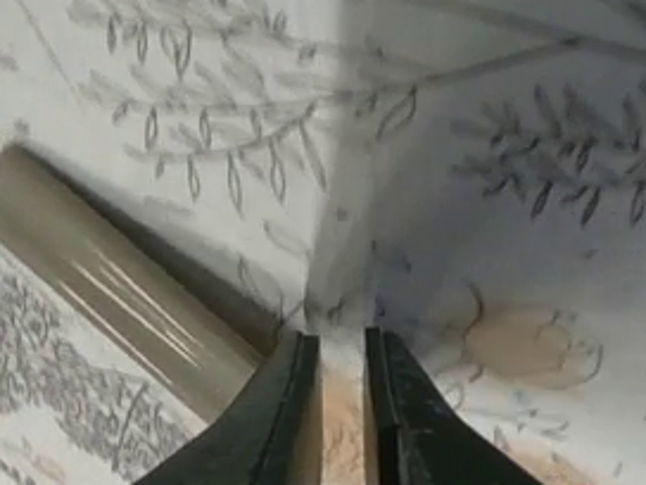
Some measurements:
Between pixel (1, 48) and the cover at (103, 279), the one closer to the camera is pixel (1, 48).
The straight-line distance between the cover at (103, 279) and pixel (340, 150) is 5.6 centimetres.
Seen from the camera, pixel (51, 186) lies at a depth of 15.6 centimetres.
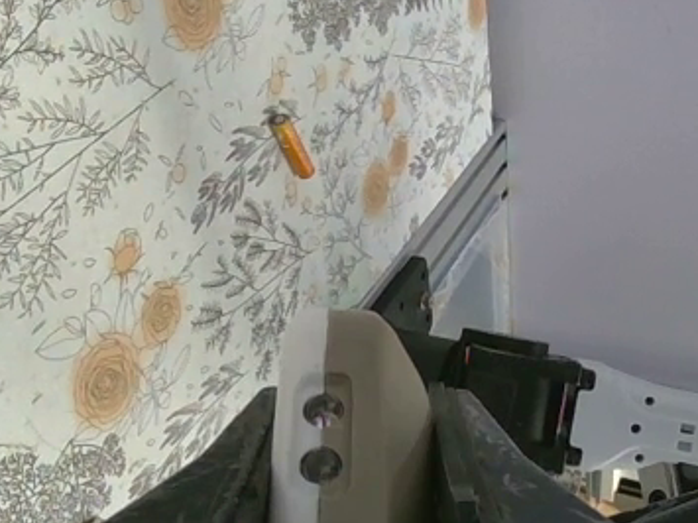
Between the orange battery at (290, 142) and the remote at (343, 468), the one closer to the camera is the remote.
The straight-line distance between the remote at (343, 468) and pixel (321, 413) is 0.8 centimetres.
Seen from the camera, pixel (256, 435) lies at a depth of 11.4 centimetres.
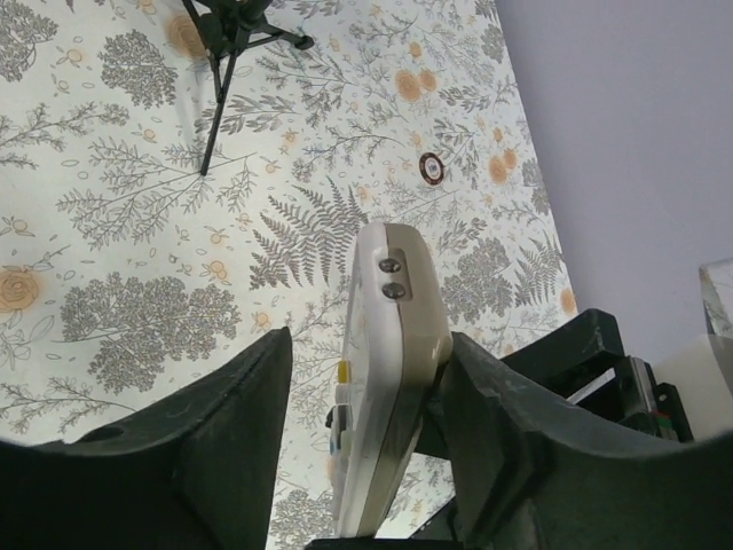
Between pixel (632, 71) and the remote control at (389, 344), the one closer to the camera is the remote control at (389, 344).
The straight-line distance between pixel (1, 191) and the remote control at (389, 344) is 33.0 centimetres.
Seen from the camera, pixel (338, 107) lies at a depth of 52.1 centimetres.
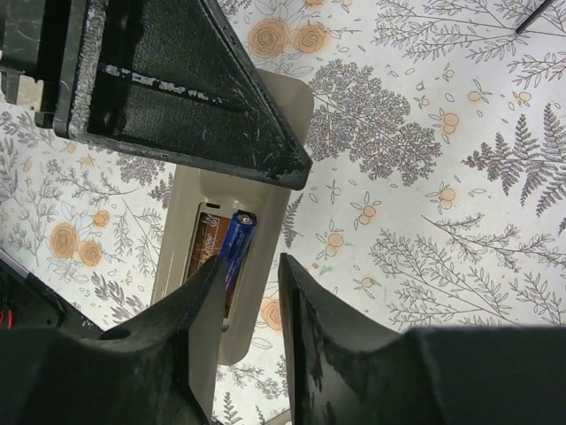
Between pixel (106, 121) and the dark blue battery at (237, 242), the one closer to the camera is pixel (106, 121).
The straight-line distance between the dark blue battery at (237, 242) and pixel (272, 305) is 19.7 centimetres.
Seen from the camera, pixel (182, 240) lies at a depth of 15.5 centimetres.
